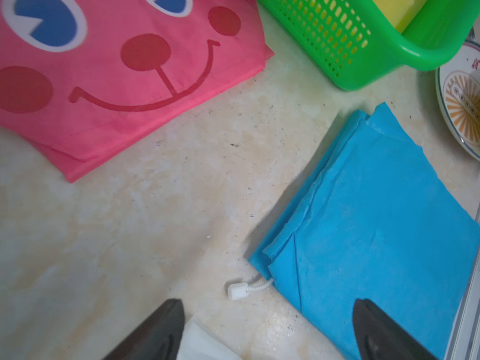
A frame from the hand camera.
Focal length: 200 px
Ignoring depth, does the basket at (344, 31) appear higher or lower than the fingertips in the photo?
Higher.

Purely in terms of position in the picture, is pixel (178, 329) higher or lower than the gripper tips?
Lower.

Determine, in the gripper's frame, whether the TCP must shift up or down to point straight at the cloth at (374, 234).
Down.

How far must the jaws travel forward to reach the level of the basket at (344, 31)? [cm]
16.8 centimetres.

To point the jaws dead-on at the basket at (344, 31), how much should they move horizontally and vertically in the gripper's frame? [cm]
Right by 7.8 centimetres / up by 12.6 centimetres.

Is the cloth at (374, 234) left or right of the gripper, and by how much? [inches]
Right by 4.8 inches.

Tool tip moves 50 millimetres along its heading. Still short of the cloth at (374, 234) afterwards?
Yep.

